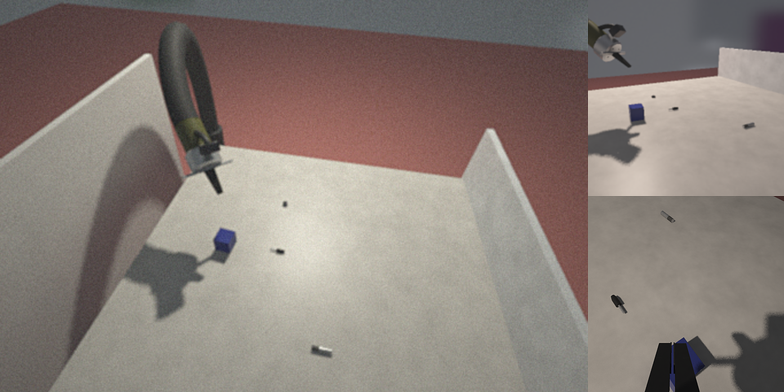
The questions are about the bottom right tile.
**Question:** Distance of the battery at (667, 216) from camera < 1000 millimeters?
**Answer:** Yep.

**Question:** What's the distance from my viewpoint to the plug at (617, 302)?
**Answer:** ~285 millimeters.

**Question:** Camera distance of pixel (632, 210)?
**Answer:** ~454 millimeters.

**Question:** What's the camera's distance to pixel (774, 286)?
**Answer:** ~368 millimeters.

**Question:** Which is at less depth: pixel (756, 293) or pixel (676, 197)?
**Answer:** Pixel (756, 293).

